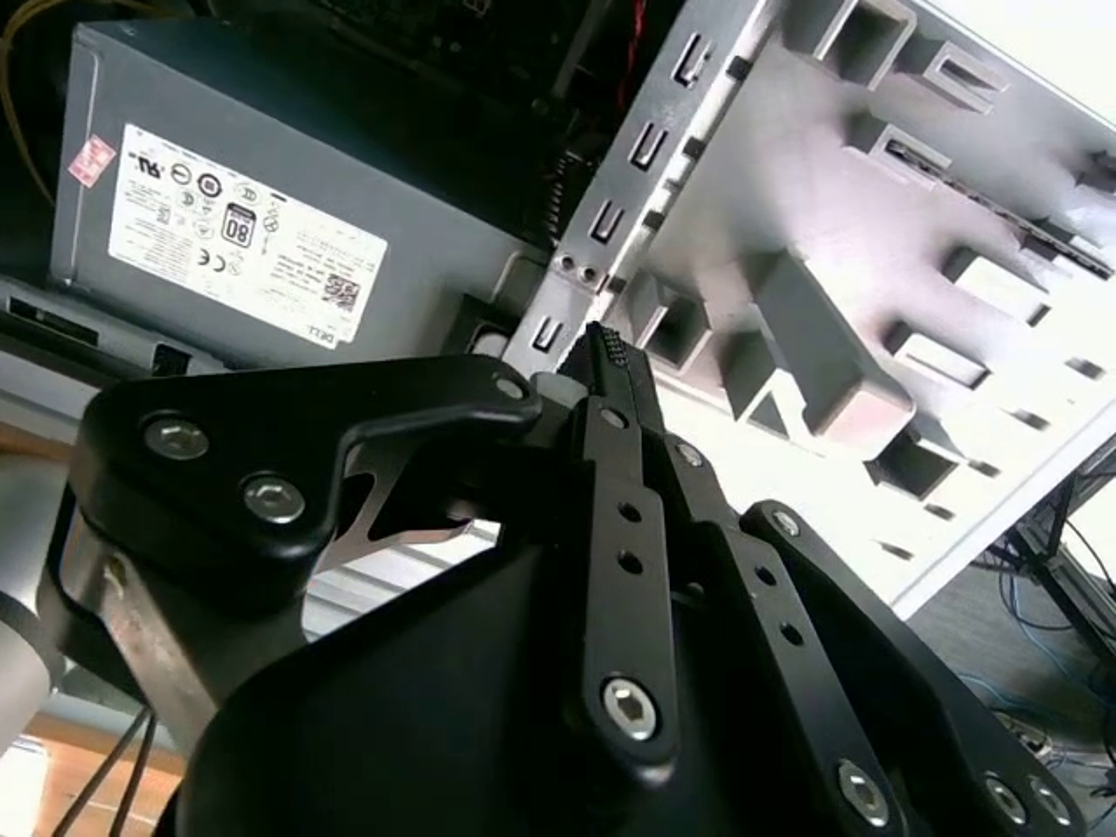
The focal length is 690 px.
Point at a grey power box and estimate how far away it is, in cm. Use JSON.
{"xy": [276, 201], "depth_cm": 19.9}
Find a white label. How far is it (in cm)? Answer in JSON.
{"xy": [196, 222], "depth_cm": 20.4}
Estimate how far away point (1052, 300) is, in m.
0.35
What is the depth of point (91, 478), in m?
0.07
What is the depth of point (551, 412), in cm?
12.7
